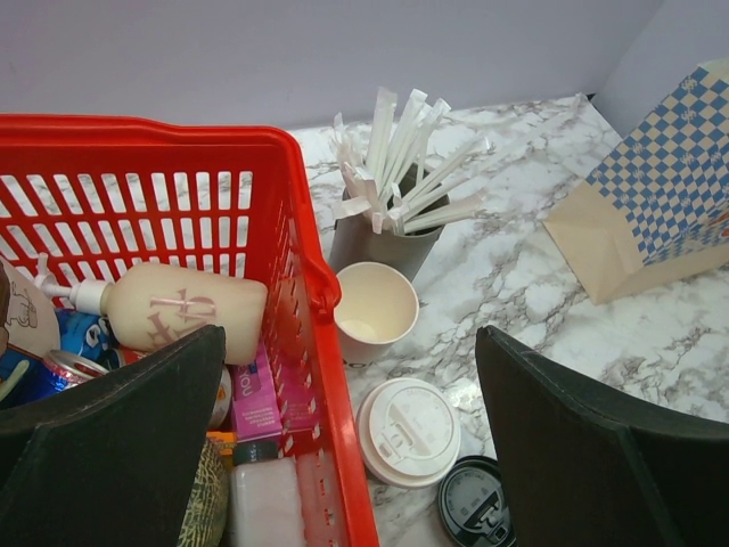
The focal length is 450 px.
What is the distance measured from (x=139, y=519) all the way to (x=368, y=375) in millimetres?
418

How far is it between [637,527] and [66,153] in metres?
0.355

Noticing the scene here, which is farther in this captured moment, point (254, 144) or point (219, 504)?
point (254, 144)

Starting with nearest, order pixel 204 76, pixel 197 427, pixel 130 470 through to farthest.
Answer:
pixel 130 470
pixel 197 427
pixel 204 76

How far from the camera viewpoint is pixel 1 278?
10.39 inches

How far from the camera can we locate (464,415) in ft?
1.650

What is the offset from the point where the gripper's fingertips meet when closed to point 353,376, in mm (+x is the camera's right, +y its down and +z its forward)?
(-9, 91, 351)

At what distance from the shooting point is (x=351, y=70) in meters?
0.634

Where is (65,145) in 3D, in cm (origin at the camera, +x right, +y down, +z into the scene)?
(-19.9, -8.8, 29.1)

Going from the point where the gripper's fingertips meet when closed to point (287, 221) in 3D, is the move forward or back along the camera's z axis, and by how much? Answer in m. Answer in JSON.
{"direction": "forward", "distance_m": 0.180}

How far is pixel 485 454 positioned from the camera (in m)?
0.486

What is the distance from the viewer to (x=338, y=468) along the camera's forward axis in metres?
0.231

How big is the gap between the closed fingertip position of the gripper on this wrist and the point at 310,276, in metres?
0.137

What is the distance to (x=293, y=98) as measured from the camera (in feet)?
2.089

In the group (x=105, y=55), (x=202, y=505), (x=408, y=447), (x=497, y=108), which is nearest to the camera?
(x=202, y=505)

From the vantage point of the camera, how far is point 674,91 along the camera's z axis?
1.547ft

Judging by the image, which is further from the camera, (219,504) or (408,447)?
(408,447)

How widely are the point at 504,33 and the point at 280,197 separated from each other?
54.7 centimetres

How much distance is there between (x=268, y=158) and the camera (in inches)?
13.25

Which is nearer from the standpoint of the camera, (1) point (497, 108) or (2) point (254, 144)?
(2) point (254, 144)

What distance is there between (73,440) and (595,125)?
983mm

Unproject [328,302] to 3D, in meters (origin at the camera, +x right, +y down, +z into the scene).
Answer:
(-0.023, 0.014, 0.262)

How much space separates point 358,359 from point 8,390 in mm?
284

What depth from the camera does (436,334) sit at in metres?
0.550

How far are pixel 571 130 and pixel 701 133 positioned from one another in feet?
1.225

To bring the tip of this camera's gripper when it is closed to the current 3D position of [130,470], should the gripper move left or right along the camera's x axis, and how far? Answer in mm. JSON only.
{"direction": "left", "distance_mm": 42}

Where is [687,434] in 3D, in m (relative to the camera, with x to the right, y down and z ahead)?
(0.042, 0.021, 0.058)
